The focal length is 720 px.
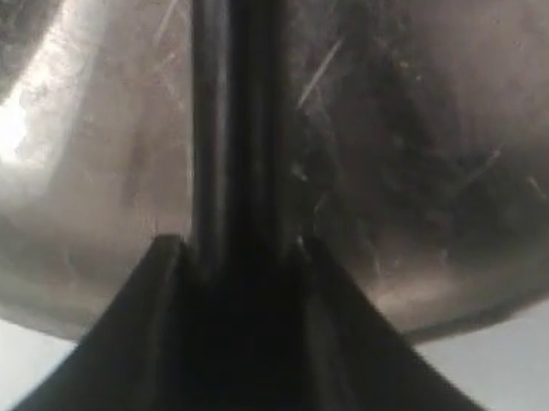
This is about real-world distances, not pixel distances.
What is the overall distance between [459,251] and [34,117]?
90 millimetres

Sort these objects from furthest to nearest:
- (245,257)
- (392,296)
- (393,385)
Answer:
(392,296), (245,257), (393,385)

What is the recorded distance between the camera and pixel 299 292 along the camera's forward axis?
0.115 m

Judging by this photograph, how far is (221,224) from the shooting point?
11.4 centimetres

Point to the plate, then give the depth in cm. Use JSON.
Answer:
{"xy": [467, 83], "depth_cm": 13.7}

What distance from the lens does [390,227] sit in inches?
5.73

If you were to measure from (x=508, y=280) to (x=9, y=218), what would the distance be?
103 mm

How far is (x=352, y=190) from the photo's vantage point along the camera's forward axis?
0.145 metres

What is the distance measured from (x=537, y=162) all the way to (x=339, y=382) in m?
0.072

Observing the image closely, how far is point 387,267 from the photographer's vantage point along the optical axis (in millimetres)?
148

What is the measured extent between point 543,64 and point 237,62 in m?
0.061

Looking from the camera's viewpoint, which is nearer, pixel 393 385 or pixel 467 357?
pixel 393 385

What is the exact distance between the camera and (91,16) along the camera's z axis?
0.466ft

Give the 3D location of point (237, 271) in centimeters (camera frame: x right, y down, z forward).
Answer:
(-0.6, 1.0, 11.5)

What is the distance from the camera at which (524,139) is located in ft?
0.454

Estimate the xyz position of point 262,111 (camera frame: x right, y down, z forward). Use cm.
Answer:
(-0.2, -1.4, 11.1)

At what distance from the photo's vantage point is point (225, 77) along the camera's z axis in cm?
10.9

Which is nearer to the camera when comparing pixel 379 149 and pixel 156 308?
pixel 156 308
